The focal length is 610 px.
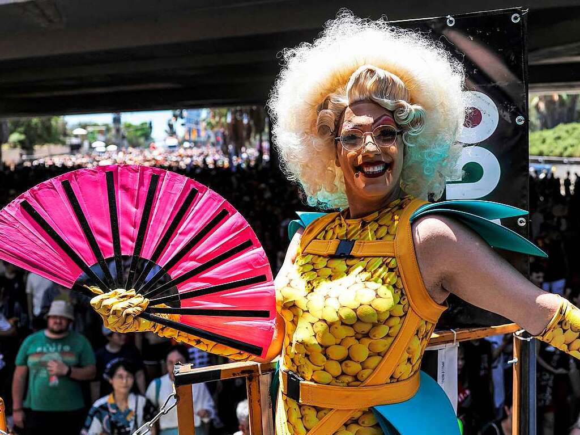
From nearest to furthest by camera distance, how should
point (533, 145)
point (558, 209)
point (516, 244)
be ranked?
1. point (516, 244)
2. point (558, 209)
3. point (533, 145)

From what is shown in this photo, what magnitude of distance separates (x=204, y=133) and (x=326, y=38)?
77.0 m

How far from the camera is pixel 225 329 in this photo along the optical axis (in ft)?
6.61

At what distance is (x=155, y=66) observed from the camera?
10555 mm

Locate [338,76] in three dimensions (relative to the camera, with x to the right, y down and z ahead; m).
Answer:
(0.16, -0.48, 2.05)

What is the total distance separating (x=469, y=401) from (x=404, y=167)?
2.86 m

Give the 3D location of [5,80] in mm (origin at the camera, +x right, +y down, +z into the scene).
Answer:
(-5773, -2780, 12328)

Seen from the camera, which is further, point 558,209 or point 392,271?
point 558,209

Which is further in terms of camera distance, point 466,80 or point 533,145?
point 533,145

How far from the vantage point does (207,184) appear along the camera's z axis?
42.4 ft

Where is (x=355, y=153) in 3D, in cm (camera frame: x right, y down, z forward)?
(21, -20, 193)

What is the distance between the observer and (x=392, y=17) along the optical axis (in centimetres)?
673

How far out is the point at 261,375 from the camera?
223cm

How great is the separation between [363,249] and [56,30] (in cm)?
778

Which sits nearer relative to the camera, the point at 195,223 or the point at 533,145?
the point at 195,223

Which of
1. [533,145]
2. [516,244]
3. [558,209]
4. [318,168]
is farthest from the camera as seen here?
[533,145]

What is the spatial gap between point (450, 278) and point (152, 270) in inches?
36.9

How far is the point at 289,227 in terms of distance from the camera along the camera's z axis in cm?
235

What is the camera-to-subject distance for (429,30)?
254 centimetres

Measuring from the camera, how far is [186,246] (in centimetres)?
202

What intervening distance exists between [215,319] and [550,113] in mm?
47115

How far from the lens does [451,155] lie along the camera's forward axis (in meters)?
2.08

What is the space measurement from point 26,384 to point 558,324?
4559 mm
